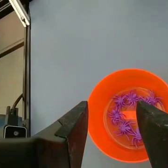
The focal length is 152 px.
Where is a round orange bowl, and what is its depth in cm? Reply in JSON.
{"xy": [103, 101], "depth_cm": 24.1}
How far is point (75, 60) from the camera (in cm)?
31.9
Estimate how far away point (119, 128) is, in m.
0.227
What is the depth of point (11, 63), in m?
1.932
